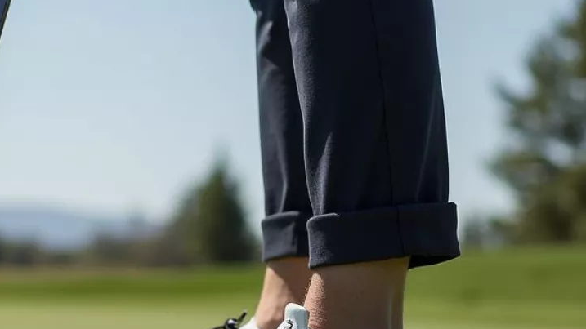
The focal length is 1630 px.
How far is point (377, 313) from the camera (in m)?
1.310
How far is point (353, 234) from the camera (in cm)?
128.6
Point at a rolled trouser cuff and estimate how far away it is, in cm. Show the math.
Pixel: (385, 235)
Edge pixels: (310, 242), (455, 229)
Size in pixels = √((455 - 310)² + (242 - 229)²) = 146 px
Real size ≈ 11.5 cm
Distance from the camera = focal length · real size / size in pixels = 1630 · 11.5 / 146 = 128.4 cm
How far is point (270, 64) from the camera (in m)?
1.578
